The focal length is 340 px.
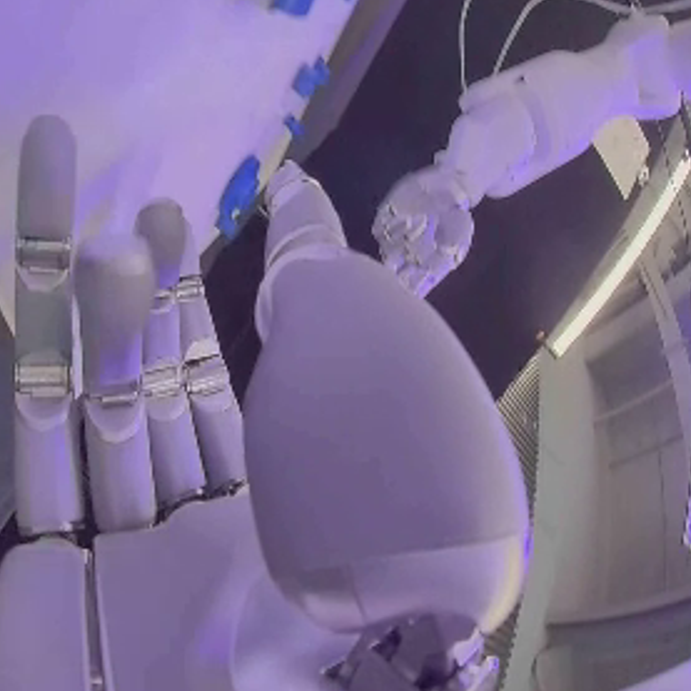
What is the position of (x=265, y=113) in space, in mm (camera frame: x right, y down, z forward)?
(-67, -168, 267)

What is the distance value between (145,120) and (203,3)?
0.05 meters

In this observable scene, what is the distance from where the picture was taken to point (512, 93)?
0.31 metres

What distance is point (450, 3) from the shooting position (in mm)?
561

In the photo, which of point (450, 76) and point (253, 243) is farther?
point (253, 243)

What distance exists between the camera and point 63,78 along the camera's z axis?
0.219ft

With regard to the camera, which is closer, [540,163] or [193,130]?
[193,130]

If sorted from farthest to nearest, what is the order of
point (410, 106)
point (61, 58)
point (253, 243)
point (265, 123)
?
point (253, 243), point (410, 106), point (265, 123), point (61, 58)

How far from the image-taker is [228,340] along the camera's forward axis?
91.7 centimetres

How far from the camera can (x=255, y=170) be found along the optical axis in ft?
1.01

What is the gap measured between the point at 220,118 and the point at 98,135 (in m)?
0.11

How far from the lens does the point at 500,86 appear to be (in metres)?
0.32

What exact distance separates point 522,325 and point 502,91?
96.5cm

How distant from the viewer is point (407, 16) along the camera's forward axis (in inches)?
23.91

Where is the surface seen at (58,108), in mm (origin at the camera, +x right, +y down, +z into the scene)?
(-93, -63, 71)

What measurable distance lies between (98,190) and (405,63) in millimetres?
769

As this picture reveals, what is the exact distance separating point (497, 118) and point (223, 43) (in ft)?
0.97

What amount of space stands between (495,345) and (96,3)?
1.30m

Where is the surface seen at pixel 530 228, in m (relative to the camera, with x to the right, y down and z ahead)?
(0.619, -0.284, 1.015)

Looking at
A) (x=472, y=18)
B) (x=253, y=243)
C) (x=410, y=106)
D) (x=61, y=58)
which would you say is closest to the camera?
(x=61, y=58)

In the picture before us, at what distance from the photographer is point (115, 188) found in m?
0.13

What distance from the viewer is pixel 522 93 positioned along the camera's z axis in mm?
311

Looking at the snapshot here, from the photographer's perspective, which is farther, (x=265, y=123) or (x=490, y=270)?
(x=490, y=270)
